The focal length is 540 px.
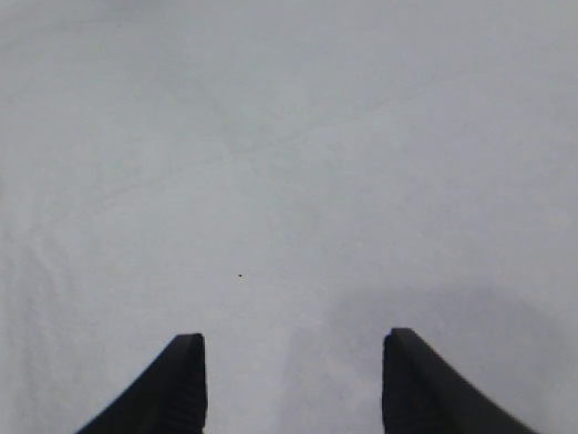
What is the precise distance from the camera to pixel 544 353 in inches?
8.02

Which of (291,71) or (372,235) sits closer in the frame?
(372,235)

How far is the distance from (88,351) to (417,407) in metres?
0.17

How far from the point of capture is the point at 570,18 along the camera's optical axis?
12.26 inches

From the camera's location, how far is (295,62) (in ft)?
1.03

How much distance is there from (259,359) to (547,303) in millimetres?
115

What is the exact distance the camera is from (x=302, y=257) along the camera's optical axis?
9.37 inches

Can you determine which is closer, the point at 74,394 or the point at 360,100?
the point at 74,394

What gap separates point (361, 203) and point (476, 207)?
0.167ft

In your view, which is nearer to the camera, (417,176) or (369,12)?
(417,176)

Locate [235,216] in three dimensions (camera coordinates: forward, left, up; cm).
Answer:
(25.6, 2.5, 0.0)

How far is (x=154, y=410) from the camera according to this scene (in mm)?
84

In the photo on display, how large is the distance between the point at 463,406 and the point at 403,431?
1.01 inches

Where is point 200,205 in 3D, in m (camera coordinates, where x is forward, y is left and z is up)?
(0.262, 0.043, 0.006)

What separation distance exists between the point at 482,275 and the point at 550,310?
28 mm

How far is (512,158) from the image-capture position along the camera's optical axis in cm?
25.7

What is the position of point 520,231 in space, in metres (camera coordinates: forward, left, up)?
(0.234, -0.100, -0.006)

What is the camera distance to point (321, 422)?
19.8cm

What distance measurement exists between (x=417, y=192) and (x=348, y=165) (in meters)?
0.04

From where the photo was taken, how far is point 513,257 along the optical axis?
227 millimetres

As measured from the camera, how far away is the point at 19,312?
0.804 feet
